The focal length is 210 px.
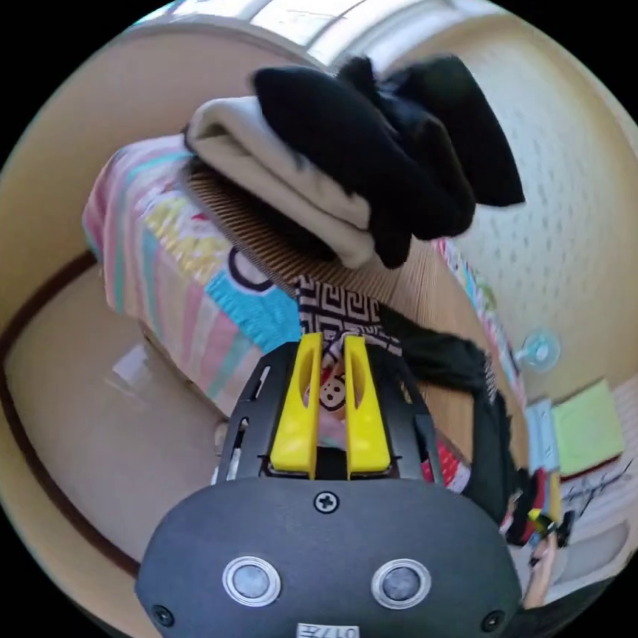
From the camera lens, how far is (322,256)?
0.32m

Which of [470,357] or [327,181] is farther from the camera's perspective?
[470,357]

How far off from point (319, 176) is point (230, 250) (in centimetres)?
12.9

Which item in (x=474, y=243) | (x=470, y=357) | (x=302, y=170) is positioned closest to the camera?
(x=302, y=170)

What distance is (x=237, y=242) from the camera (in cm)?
23.6

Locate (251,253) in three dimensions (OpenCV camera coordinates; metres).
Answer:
(-0.081, -0.078, 0.239)

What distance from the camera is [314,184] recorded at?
7.90 inches

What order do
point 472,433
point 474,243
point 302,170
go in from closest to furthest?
1. point 302,170
2. point 472,433
3. point 474,243

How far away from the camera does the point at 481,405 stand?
0.40m

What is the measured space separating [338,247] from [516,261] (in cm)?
185.2

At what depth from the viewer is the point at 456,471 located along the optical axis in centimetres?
26.9

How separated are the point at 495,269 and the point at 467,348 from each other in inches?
55.85

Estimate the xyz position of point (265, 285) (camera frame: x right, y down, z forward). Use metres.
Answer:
(-0.062, -0.039, 0.237)

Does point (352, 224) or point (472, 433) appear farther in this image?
point (472, 433)

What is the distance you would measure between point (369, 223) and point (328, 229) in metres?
0.05

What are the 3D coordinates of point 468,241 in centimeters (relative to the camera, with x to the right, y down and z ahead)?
(116.4, -64.8, 133.8)

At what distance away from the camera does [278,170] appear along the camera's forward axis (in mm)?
192

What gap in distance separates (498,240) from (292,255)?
177.6 cm

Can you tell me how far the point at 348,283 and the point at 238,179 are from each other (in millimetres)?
215

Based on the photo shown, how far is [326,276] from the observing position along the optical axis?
12.02 inches

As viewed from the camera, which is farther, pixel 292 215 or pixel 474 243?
pixel 474 243

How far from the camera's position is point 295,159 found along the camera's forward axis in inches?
7.30

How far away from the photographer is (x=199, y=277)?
211mm
